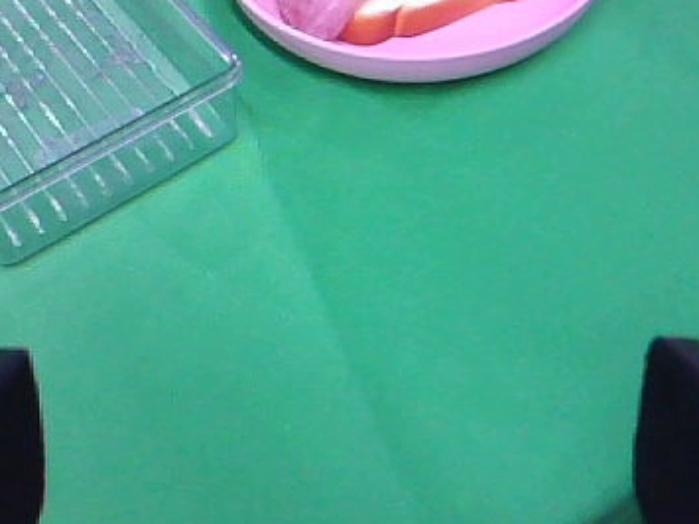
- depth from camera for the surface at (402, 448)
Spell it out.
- Thirty-eight centimetres
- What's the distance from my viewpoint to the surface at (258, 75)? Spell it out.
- Forty-eight centimetres
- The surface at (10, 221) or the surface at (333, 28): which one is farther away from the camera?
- The surface at (333, 28)
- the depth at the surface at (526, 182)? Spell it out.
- Forty-four centimetres
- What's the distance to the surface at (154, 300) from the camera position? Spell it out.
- Forty-one centimetres
